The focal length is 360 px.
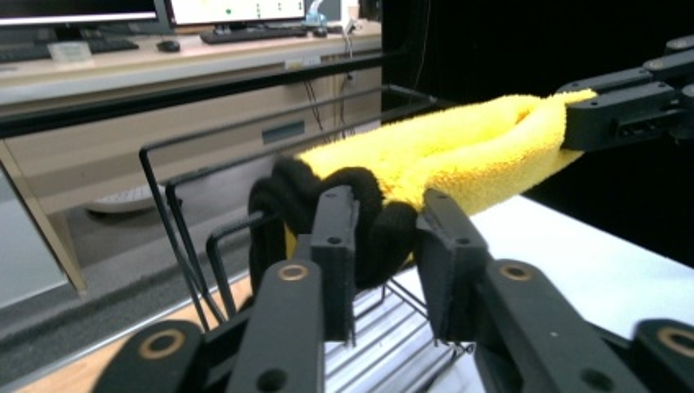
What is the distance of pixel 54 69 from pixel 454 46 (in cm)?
135.6

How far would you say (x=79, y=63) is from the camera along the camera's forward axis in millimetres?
1081

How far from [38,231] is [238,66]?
0.837m

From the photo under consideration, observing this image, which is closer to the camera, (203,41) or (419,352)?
(419,352)

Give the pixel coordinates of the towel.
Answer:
(459,151)

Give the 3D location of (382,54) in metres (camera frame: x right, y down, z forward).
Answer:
(0.129, -0.529, 1.322)

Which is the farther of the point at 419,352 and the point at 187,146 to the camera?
the point at 187,146

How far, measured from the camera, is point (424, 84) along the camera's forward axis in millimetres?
1459

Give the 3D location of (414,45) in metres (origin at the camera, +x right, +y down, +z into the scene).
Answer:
(0.260, -0.587, 1.370)

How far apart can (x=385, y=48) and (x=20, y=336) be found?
1.589 m

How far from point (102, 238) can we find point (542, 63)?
1.874 m

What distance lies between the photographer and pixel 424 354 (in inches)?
14.93

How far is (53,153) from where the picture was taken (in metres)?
1.079

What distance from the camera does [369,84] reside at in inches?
65.70

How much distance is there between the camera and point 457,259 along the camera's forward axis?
0.064 m

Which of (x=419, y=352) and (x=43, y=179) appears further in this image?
(x=43, y=179)

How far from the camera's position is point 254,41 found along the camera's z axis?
142.3cm

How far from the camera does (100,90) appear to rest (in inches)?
41.20
